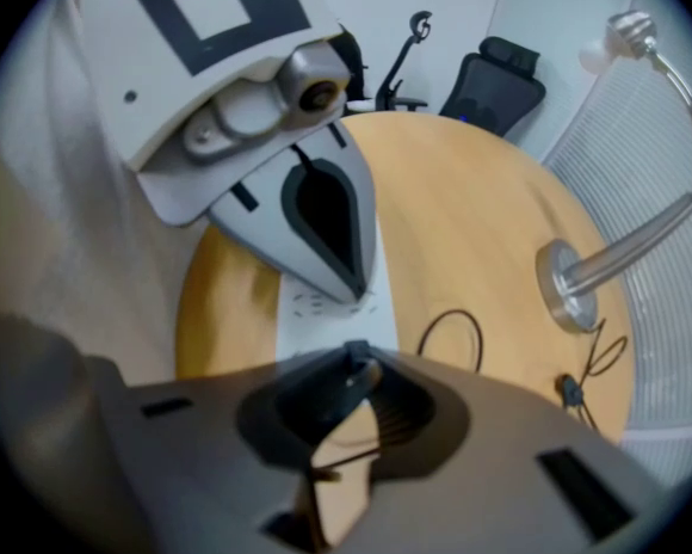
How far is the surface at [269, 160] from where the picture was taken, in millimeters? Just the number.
83
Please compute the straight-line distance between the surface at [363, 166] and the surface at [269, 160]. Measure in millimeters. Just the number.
62
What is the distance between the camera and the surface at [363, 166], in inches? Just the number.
4.3
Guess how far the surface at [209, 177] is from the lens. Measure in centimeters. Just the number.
6.7
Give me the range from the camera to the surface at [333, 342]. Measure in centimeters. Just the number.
13.1
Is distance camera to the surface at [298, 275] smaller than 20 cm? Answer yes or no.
Yes
